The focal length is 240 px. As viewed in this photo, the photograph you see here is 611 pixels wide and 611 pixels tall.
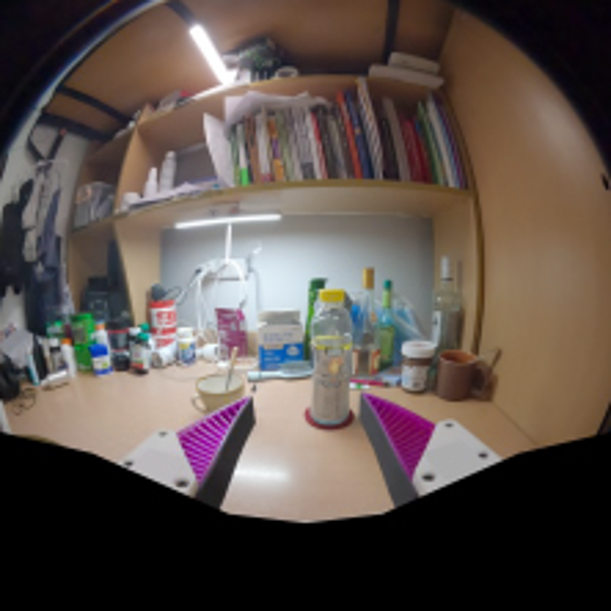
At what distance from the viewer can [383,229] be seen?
0.840 m

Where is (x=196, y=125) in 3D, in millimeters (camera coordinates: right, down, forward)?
(-378, -623, 583)

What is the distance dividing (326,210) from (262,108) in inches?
14.26

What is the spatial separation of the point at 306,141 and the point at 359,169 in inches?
6.21

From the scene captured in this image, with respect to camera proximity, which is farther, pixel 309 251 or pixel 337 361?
pixel 309 251

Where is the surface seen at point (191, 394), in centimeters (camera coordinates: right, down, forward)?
(-26.4, 20.7, 48.4)

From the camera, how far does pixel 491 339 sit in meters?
0.427

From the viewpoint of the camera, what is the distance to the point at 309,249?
0.874 m

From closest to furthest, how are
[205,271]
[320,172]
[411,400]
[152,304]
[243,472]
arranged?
[243,472] → [411,400] → [320,172] → [152,304] → [205,271]

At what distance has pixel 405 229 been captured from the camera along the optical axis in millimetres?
831

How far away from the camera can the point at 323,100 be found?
0.456 meters

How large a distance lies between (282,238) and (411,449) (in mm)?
867

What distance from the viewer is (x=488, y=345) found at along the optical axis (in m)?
0.435

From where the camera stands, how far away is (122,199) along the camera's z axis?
540mm

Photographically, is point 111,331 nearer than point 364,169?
No

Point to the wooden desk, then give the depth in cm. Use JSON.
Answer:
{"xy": [301, 472], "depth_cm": 27.7}

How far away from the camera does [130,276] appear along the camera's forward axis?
649 mm

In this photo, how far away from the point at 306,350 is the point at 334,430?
322mm
